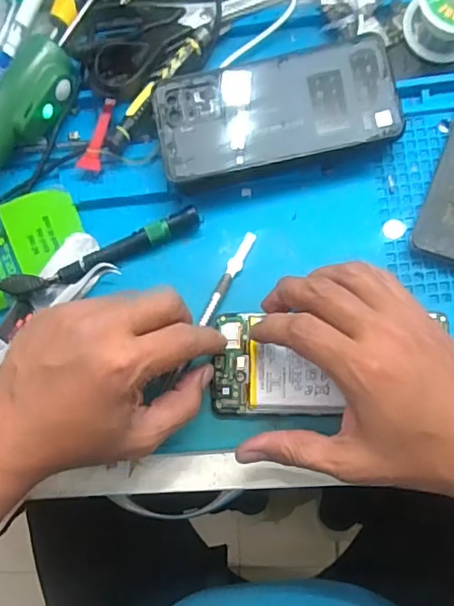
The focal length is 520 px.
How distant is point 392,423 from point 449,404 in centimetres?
3.3

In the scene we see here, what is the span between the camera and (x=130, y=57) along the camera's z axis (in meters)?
0.415

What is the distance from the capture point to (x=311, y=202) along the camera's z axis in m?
0.396

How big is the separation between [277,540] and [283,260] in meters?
0.787

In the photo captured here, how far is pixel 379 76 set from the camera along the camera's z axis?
39.0 centimetres

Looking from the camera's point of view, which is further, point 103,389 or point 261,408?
point 261,408

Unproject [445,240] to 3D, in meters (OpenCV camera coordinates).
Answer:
(0.146, -0.038, 0.369)

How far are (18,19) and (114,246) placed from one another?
0.188 metres

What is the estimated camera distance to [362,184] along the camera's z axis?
15.68 inches

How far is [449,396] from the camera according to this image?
279 mm

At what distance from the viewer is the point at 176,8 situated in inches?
16.75

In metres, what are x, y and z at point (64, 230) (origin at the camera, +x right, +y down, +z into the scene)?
(-0.120, -0.050, 0.394)

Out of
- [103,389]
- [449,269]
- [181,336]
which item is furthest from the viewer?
[449,269]

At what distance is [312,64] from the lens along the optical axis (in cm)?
39.2

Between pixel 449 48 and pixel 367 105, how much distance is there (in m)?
0.091

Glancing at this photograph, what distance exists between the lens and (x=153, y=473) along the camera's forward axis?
0.343m

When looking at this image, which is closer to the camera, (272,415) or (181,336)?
(181,336)

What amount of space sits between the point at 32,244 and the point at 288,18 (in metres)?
0.252

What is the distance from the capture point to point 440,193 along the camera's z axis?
1.246 ft

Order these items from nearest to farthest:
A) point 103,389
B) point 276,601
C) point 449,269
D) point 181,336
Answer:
1. point 103,389
2. point 181,336
3. point 276,601
4. point 449,269

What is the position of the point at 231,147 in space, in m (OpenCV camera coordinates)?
(0.003, -0.101, 0.378)

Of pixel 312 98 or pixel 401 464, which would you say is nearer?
pixel 401 464

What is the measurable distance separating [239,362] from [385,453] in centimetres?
11.5
